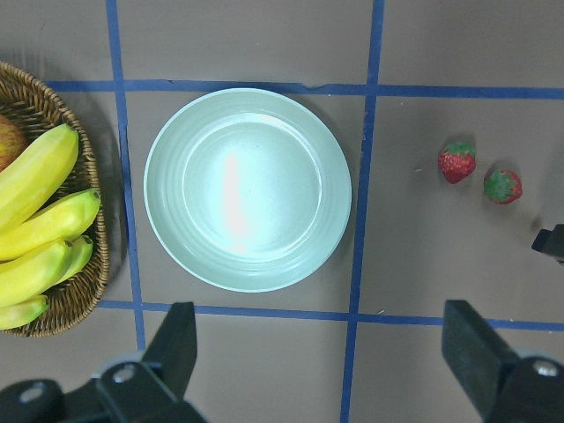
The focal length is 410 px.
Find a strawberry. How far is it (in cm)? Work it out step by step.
Position in the image: (456, 159)
Edge pixels: (448, 146), (468, 175)
Size in the image = √((468 − 448)² + (175 − 146)²) = 35 px
True size ≈ 3.1 cm
Distance = focal length × true size ÷ size in the image = 410 × 3.1 ÷ 35 = 36.3 cm
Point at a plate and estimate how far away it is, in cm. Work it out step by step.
Position in the image: (248, 178)
Edge pixels: (144, 190), (351, 190)
Size in the image = 351 − 144 = 207 px
True size ≈ 19.6 cm
Distance = focal length × true size ÷ size in the image = 410 × 19.6 ÷ 207 = 38.8 cm
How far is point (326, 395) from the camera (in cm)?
47.8
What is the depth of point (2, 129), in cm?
36.0
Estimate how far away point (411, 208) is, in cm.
40.9
